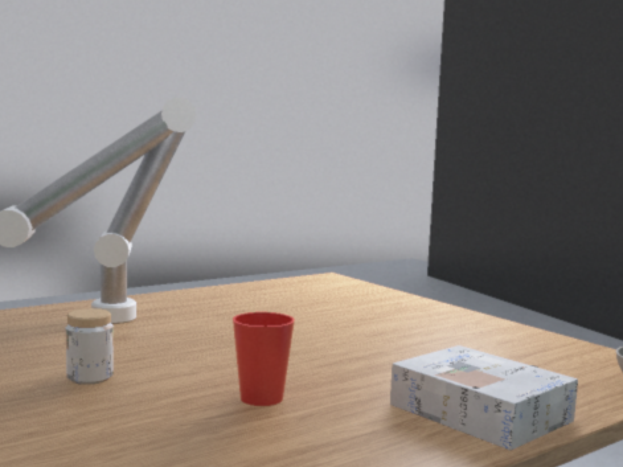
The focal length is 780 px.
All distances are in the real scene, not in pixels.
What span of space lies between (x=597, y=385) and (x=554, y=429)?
22.6cm

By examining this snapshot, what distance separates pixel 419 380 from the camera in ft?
3.359

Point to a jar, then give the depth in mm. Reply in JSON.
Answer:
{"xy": [89, 347], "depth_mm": 1105}

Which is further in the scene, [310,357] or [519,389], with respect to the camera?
[310,357]

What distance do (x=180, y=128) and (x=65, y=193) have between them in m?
0.232

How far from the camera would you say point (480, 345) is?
1.379 metres

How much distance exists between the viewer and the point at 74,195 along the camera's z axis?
4.441 ft

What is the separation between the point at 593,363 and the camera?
1.294 meters

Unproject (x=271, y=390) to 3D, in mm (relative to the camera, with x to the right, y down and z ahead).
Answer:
(-53, 214, 1048)

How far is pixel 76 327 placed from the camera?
1106mm

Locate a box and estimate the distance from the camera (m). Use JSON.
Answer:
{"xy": [484, 394], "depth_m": 0.946}

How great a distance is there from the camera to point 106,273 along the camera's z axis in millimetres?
1451

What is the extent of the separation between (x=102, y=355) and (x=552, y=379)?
626mm

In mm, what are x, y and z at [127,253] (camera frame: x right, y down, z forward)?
(-336, 37, 1439)

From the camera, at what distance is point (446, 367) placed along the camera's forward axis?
104.9cm

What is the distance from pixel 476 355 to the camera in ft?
3.642

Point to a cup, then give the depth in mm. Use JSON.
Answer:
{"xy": [262, 356], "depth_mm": 1032}

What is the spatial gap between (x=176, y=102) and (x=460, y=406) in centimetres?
76.6
